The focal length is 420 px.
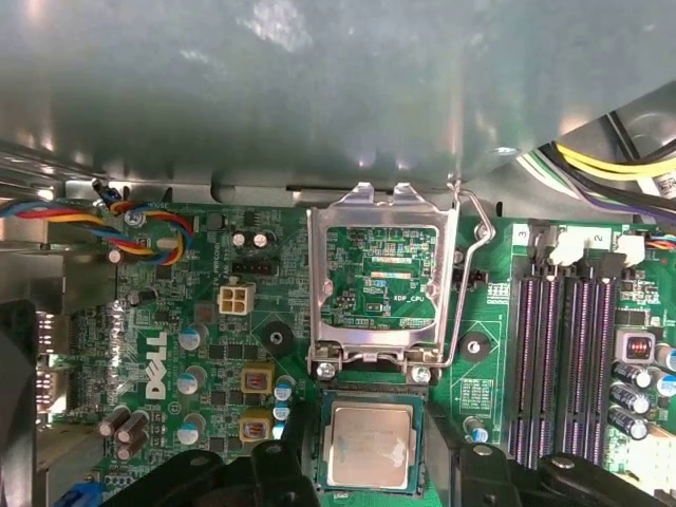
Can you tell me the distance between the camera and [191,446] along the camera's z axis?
6.37 inches

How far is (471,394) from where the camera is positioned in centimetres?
16.0

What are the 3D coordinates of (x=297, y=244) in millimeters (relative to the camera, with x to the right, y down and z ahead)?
(-15, -5, 158)

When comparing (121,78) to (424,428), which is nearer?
(121,78)

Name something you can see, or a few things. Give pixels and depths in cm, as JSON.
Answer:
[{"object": "cpu", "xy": [369, 447], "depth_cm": 15.4}]

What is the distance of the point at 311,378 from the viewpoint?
0.521 feet

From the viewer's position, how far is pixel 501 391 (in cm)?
15.9

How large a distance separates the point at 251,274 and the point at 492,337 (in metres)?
0.094

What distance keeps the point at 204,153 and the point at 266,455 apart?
0.077m

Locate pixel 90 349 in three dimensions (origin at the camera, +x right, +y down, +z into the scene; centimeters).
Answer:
(-9.6, 3.5, 16.1)

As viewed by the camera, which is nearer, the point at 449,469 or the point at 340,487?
the point at 449,469

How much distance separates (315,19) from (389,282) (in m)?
0.125

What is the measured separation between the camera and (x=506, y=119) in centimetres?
6.7

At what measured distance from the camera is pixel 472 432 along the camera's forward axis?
0.513 ft

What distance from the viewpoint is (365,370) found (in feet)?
0.519

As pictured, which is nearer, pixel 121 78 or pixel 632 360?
pixel 121 78

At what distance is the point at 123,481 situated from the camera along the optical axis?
163mm
